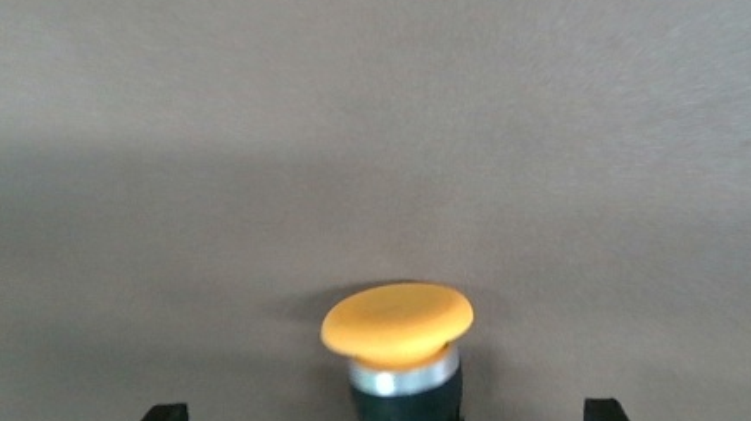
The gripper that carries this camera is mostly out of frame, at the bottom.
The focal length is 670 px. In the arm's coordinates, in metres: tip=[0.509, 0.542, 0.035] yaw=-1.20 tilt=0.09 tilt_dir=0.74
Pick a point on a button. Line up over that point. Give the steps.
Button: pixel (401, 401)
Where the gripper would land: (388, 410)
Error right in the picture ≈ 0.003 m
Error up in the picture ≈ 0.003 m
Picture right, in the arm's axes = (cos(yaw), sin(yaw)) = (cos(-1.20), sin(-1.20)) = (0.362, -0.932)
Picture up, in the arm's axes = (-sin(yaw), cos(yaw)) = (0.932, 0.362)
Move = error right · picture right + error up · picture up = 0.003 · (0.362, -0.932) + 0.003 · (0.932, 0.362) = (0.004, -0.002) m
Goal = tip + move = (0.509, 0.542) + (0.004, -0.002) = (0.513, 0.540) m
Distance to move = √(0.004² + (-0.002)²) = 0.004 m
Lined up to begin with (within 0.02 m)? 0.004 < 0.02, so yes
